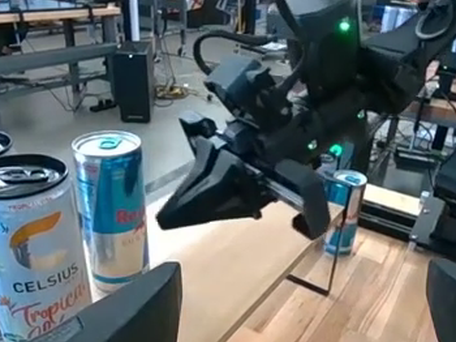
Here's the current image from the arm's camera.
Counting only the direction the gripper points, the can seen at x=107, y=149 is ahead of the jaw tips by 17.2 cm.
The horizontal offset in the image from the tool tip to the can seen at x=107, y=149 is 11.2 cm to the left.
